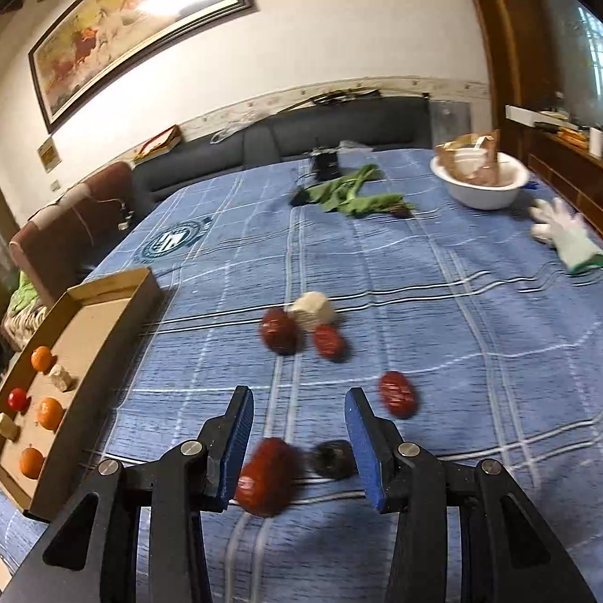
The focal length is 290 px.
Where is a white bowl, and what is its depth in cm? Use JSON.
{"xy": [477, 193], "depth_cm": 28.6}
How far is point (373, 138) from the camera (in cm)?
107.5
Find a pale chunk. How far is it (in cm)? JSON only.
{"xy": [311, 310], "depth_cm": 21.7}
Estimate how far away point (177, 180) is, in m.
1.35
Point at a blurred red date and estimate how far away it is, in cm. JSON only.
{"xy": [265, 478], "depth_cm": 13.2}
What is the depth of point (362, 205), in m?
0.36
